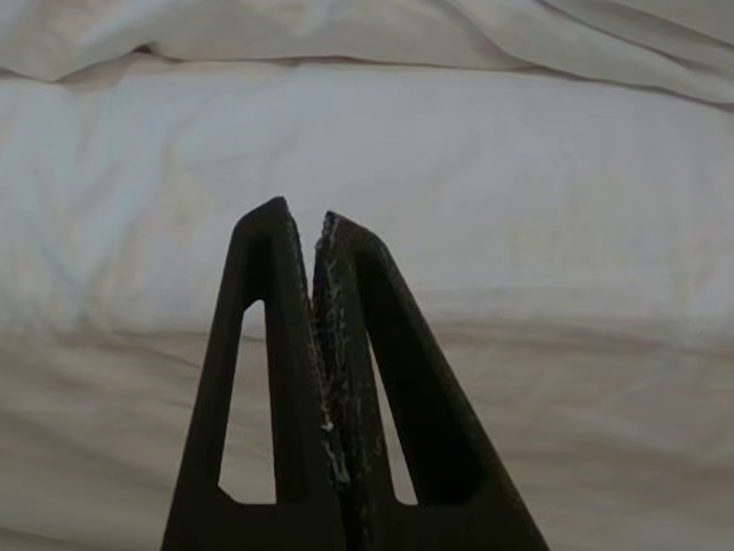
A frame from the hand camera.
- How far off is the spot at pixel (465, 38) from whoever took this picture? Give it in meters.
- The camera is 0.398m from the spot at pixel (465, 38).
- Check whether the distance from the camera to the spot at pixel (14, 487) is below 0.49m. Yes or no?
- yes
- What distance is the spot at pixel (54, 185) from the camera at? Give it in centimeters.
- About 34.8cm from the camera.
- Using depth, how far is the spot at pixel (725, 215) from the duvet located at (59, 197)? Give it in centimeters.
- I'd say 28.1cm.
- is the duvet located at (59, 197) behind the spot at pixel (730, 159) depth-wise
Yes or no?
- no
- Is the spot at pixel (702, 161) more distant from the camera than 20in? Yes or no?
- no
